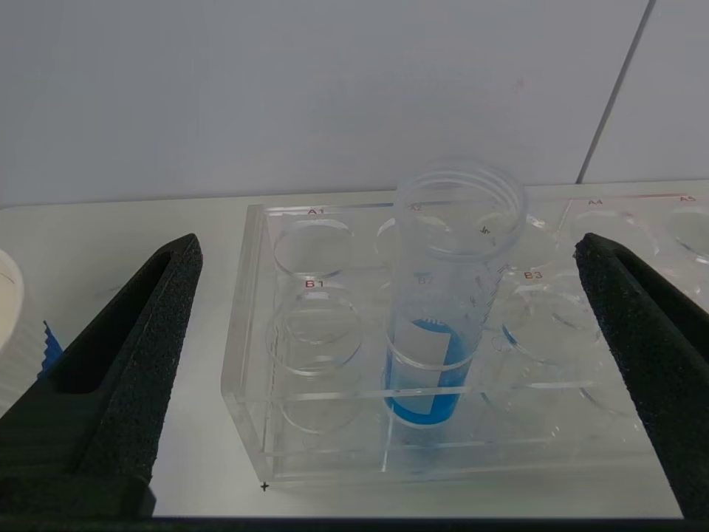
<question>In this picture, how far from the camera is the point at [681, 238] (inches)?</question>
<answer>11.2 in</answer>
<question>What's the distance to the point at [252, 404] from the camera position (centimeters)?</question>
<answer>20.6 cm</answer>
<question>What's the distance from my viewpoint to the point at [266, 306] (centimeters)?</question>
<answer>23.4 cm</answer>
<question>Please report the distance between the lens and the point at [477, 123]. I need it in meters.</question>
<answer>0.277 m</answer>
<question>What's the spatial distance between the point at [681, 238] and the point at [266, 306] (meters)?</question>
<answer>0.247 m</answer>
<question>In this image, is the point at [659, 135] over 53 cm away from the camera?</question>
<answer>no</answer>
